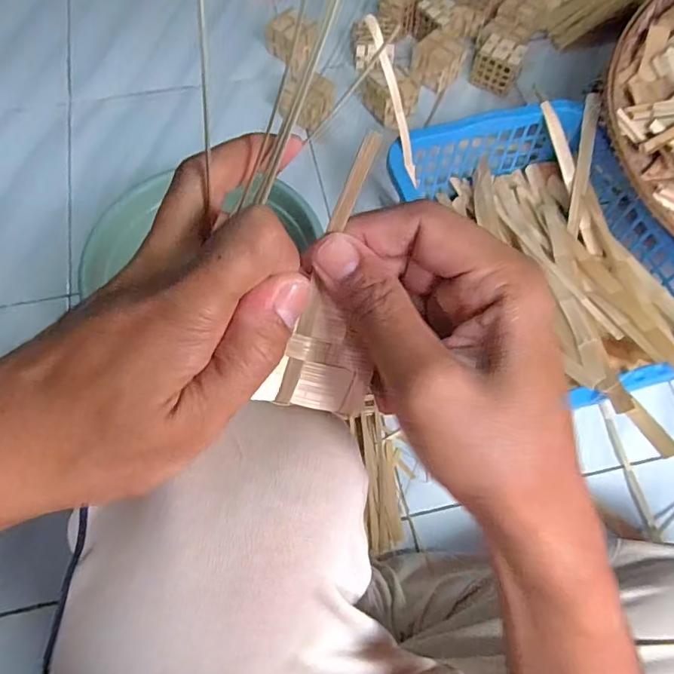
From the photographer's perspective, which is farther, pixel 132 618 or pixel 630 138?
pixel 630 138

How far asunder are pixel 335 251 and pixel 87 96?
88.3 centimetres

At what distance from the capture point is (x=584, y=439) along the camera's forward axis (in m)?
0.685

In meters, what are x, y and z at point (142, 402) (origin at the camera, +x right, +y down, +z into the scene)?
(-0.062, 0.021, 0.162)

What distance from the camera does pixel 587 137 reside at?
2.312 feet

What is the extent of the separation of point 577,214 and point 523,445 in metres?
0.643

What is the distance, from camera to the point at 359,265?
0.181 metres

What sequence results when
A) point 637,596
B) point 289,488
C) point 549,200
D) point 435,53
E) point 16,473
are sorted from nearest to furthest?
point 16,473, point 289,488, point 637,596, point 549,200, point 435,53

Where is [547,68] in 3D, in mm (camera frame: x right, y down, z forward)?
(387, -494, 938)

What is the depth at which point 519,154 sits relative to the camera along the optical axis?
0.770 metres

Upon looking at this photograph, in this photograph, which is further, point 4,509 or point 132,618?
point 132,618

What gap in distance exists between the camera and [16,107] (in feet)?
2.812

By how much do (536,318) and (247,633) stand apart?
0.161 metres

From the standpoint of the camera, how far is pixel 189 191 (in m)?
0.185

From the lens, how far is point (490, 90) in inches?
35.11

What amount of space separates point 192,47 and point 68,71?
217 millimetres

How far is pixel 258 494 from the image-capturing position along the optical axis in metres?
0.187

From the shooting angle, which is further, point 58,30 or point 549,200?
point 58,30

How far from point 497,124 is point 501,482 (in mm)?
663

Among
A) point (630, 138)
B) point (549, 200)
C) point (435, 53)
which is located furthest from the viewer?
point (435, 53)

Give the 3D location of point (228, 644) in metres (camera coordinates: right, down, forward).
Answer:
(-0.042, 0.119, 0.197)

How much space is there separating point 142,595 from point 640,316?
602mm

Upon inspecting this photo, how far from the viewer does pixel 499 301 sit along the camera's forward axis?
17.3cm
